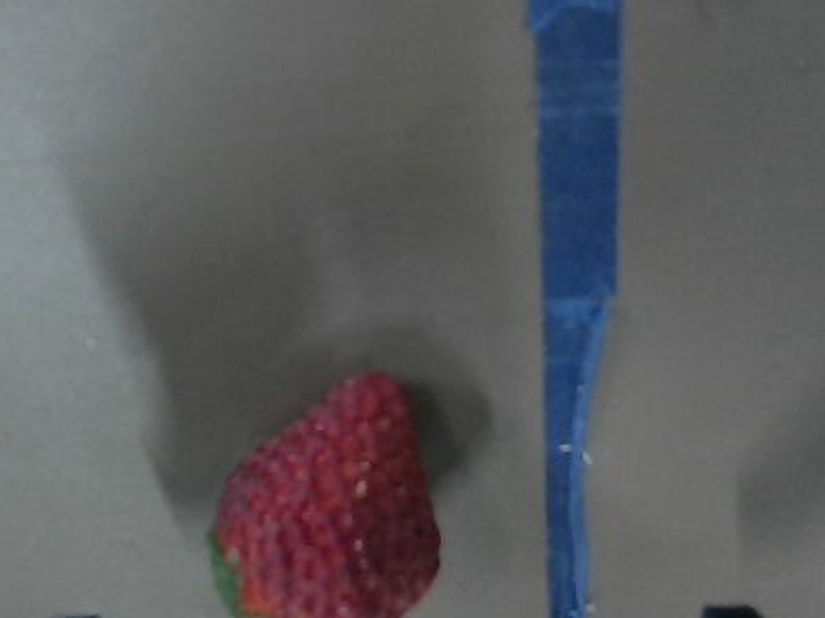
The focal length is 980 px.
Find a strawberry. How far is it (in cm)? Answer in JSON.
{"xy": [325, 536], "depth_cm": 12.6}
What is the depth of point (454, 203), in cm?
12.7
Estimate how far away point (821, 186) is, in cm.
12.4
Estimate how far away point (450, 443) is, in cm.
14.9
